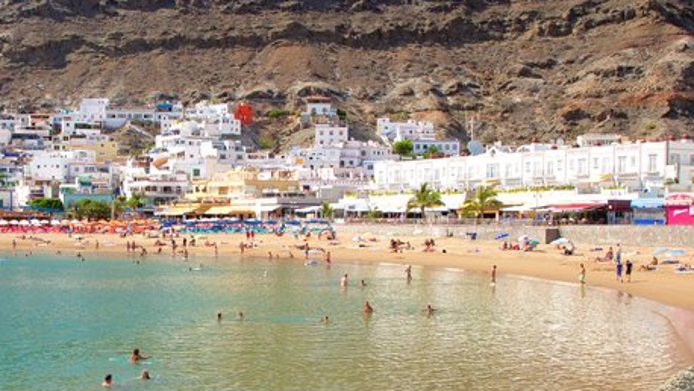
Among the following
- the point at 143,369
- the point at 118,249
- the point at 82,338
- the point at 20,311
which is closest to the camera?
the point at 143,369

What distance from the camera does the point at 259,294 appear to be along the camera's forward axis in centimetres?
3687

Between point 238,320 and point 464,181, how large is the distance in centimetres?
5023

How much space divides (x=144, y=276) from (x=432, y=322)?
23.3 meters

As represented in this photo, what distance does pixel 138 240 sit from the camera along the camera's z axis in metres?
73.7

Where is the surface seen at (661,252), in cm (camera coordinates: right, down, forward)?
(1417, 261, 4284)

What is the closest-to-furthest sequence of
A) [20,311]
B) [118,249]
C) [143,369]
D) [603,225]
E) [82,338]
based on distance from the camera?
[143,369], [82,338], [20,311], [603,225], [118,249]

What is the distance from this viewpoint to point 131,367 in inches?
801

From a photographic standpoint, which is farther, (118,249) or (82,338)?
(118,249)

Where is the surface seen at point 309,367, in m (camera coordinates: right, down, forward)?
(-0.80, 3.69, 19.85)

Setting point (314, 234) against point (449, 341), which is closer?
point (449, 341)

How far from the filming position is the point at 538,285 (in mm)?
38013

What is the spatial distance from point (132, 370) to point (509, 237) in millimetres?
39352

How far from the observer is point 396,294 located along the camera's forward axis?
118ft

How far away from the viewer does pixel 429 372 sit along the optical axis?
19.1 metres

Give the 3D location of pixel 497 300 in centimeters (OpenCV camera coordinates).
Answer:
(527, 372, 3288)

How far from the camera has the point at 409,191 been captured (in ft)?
262

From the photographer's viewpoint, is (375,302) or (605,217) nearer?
(375,302)

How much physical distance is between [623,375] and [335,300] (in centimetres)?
1687

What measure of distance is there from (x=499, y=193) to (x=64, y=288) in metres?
36.7

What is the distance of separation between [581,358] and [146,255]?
4683cm

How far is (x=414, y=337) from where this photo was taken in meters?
24.5

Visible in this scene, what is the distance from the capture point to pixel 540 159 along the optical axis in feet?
232
